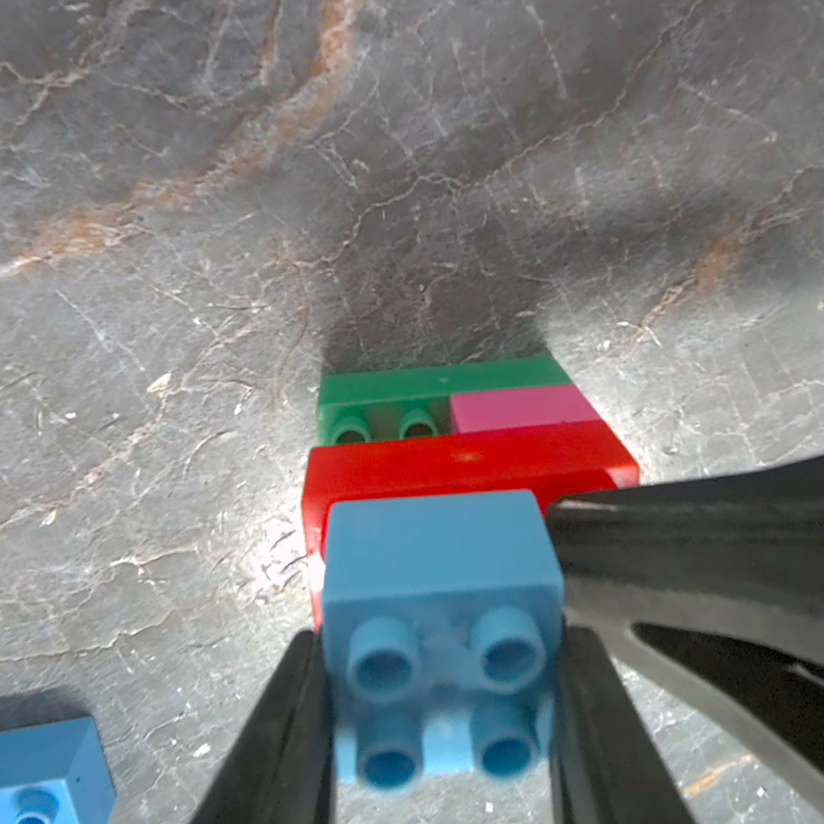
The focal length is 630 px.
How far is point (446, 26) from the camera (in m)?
0.146
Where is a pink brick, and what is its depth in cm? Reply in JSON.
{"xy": [542, 405], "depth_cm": 14.3}
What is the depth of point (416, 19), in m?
0.145
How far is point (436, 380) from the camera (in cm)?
16.0
